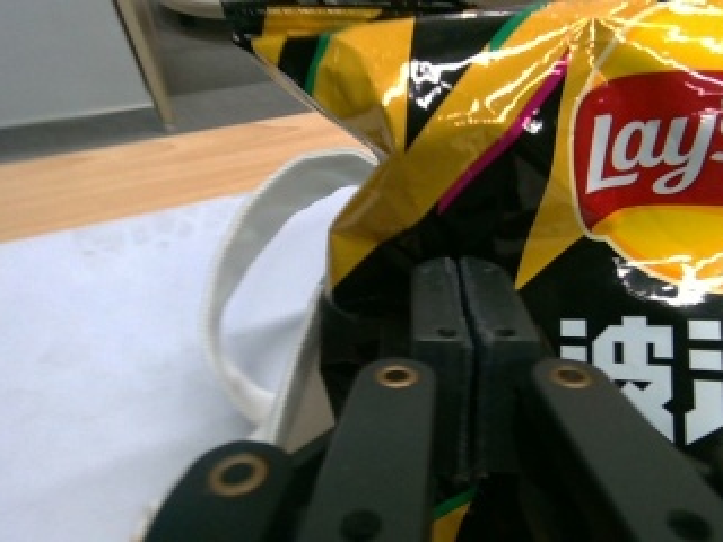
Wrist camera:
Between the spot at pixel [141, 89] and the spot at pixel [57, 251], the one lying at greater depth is the spot at pixel [141, 89].
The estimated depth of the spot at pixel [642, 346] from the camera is nine centimetres.
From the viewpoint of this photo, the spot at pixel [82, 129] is one hundred twenty-seven centimetres away.
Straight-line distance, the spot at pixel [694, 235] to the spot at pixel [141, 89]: one hundred thirty-nine centimetres.
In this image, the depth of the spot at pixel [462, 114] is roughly ten centimetres.
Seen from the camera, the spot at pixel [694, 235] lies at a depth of ten centimetres.
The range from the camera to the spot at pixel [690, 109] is nine centimetres.
